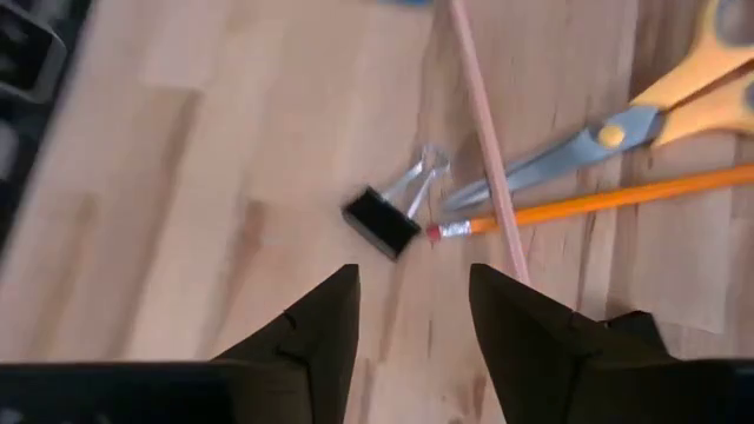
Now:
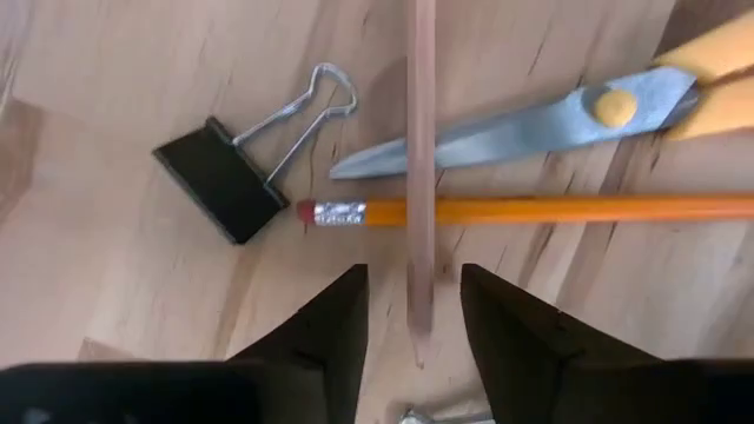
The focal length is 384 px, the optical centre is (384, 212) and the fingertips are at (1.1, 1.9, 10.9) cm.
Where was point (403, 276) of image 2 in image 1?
[503, 264]
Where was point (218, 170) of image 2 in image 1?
[378, 213]
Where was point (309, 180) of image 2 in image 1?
[429, 214]
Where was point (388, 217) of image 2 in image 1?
[484, 227]
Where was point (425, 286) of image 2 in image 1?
[521, 266]
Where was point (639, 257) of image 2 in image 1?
[660, 224]
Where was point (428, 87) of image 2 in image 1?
[492, 146]
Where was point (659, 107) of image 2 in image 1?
[639, 130]
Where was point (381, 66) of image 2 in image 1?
[460, 141]
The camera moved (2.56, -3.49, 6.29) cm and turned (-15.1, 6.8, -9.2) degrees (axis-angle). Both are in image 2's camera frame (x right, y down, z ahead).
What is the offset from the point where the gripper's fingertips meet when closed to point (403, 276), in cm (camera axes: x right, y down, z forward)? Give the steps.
In image 1: (503, 264)
Lens distortion: small
With the camera's turn undone = (503, 264) rotated by (15.1, -6.8, 9.2) degrees = (453, 177)
Shift in y = 177 - 276 = -99 px
Pixels from centre = 177 - 212 = -35 px
Depth = (focal length × move down - pixels from centre × move ahead) / shift = (384 × (-3.49) - (-35) × 6.29) / (-99) = (-1340.16 - (-220.15)) / (-99) = -1120.01 / (-99) = 11.3 cm
Right of the camera = (x - centre x) × depth / focal length = (403 - 384) × 11.3 / 384 = 0.6 cm
Down from the camera = (y - centre y) × depth / focal length = (276 - 212) × 11.3 / 384 = 1.9 cm
From the fingertips = (right, down, depth) - fingertips = (0.6, 1.9, 11.3) - (1.1, 1.9, 10.9) = (-0.5, 0.0, 0.4) cm
Would the fingertips close on that exact spot? yes
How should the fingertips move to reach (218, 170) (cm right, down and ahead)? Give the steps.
In image 1: (378, 213)
Lens distortion: small
With the camera's turn undone = (378, 213) rotated by (15.1, -6.8, 9.2) degrees = (339, 104)
Shift in x = 339 - 218 = 121 px
Pixels from centre = 339 - 384 = -45 px
Depth = (focal length × move right - pixels from centre × move ahead) / shift = (384 × 2.56 - (-45) × 6.29) / 121 = (983.04 - (-283.05)) / 121 = 1266.09 / 121 = 10.5 cm
Right of the camera = (x - centre x) × depth / focal length = (218 - 384) × 10.5 / 384 = -4.5 cm
Down from the camera = (y - centre y) × depth / focal length = (170 - 212) × 10.5 / 384 = -1.1 cm
From the fingertips = (right, down, depth) - fingertips = (-4.5, -1.1, 10.5) - (1.1, 1.9, 10.9) = (-5.6, -3.0, -0.4) cm
Would the fingertips close on that exact spot? no
